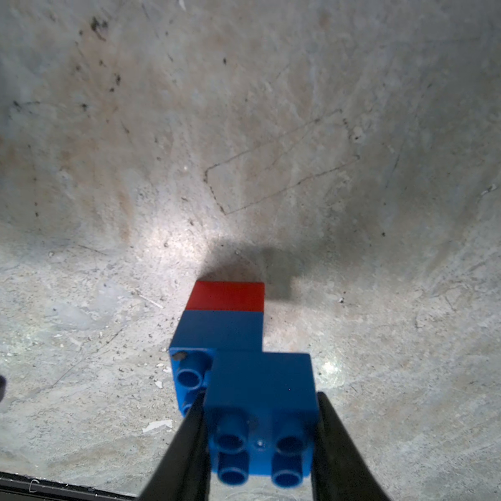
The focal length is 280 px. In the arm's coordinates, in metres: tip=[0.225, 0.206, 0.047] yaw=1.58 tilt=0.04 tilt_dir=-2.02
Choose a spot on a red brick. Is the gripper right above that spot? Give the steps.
Red brick: at (228, 297)
Going straight down, the gripper lands at: (256, 408)
Error right in the image ≈ -0.014 m
Error up in the image ≈ 0.018 m
Image right, in the arm's axes = (cos(yaw), sin(yaw)) = (cos(1.58), sin(1.58)) = (-0.009, 1.000)
Image up, in the arm's axes = (-sin(yaw), cos(yaw)) = (-1.000, -0.009)
Move = error right · image right + error up · image up = -0.014 · (-0.009, 1.000) + 0.018 · (-1.000, -0.009) = (-0.018, -0.014) m
Target = tip + move = (0.225, 0.206) + (-0.018, -0.014) = (0.207, 0.192) m
Length of the move = √((-0.018)² + (-0.014)²) = 0.023 m
Lined up (within 0.02 m)? 0.023 ≥ 0.02, so no
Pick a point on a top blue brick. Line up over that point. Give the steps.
Top blue brick: at (261, 386)
Going straight down, the gripper lands at: (256, 408)
Error right in the image ≈ 0.001 m
Error up in the image ≈ 0.015 m
Image right, in the arm's axes = (cos(yaw), sin(yaw)) = (cos(1.58), sin(1.58)) = (-0.009, 1.000)
Image up, in the arm's axes = (-sin(yaw), cos(yaw)) = (-1.000, -0.009)
Move = error right · image right + error up · image up = 0.001 · (-0.009, 1.000) + 0.015 · (-1.000, -0.009) = (-0.015, 0.001) m
Target = tip + move = (0.225, 0.206) + (-0.015, 0.001) = (0.210, 0.207) m
Length of the move = √((-0.015)² + 0.001²) = 0.015 m
Already lined up (within 0.02 m)? 0.015 < 0.02, so yes
